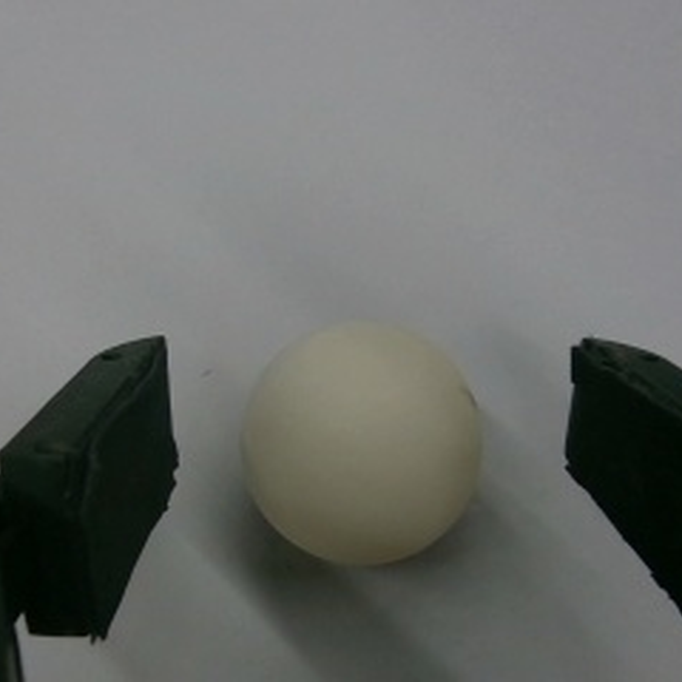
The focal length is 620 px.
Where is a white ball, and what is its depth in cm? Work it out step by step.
Location: (359, 433)
Endpoints: (360, 322), (360, 564)
Apparent span = 564 - 322 = 242 px
Physical span ≈ 3.9 cm
Distance from the camera = focal length · physical span / apparent span = 620 · 3.9 / 242 = 10.0 cm
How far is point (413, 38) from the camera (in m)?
0.174
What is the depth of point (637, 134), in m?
0.162
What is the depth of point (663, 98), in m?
0.168
